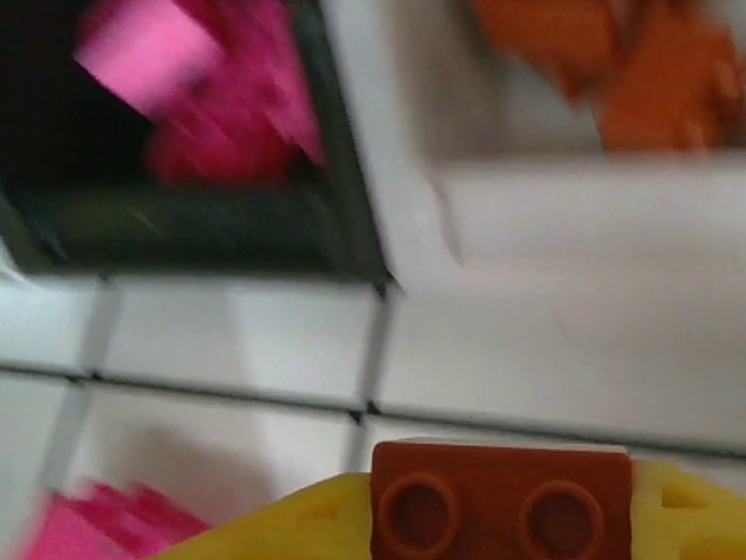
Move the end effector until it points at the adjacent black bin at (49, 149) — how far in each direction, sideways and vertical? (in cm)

12.6 cm left and 0.9 cm up should do it.

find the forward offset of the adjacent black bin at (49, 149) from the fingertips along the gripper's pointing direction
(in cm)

12.3 cm or so.

